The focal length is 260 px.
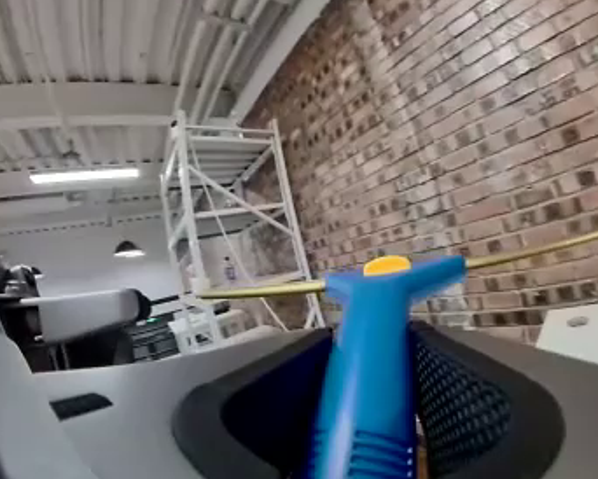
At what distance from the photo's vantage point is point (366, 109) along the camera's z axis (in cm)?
100.2

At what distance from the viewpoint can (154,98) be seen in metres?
2.25

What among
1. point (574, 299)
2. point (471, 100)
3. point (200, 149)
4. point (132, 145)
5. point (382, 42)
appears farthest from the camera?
point (132, 145)

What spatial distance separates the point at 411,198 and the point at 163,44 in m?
2.35

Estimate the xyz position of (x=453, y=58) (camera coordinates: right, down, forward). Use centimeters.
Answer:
(47.8, -58.4, 62.6)

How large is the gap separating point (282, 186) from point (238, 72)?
165.3 centimetres

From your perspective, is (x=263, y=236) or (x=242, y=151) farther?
(x=263, y=236)

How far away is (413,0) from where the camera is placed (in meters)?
0.68

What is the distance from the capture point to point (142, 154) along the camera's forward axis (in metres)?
3.43

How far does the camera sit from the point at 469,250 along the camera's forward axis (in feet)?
2.44

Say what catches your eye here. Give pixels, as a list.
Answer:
- blade [513,256]

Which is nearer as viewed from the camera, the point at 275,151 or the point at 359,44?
the point at 359,44

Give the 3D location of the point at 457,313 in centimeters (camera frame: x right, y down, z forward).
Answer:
(53.9, 28.6, 82.9)

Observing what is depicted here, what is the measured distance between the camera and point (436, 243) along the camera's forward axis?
849 mm

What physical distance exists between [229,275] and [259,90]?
1.44 m

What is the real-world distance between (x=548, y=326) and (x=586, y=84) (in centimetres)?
65.2

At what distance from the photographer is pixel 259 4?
3.922 ft

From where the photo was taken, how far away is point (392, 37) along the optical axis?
80.5cm
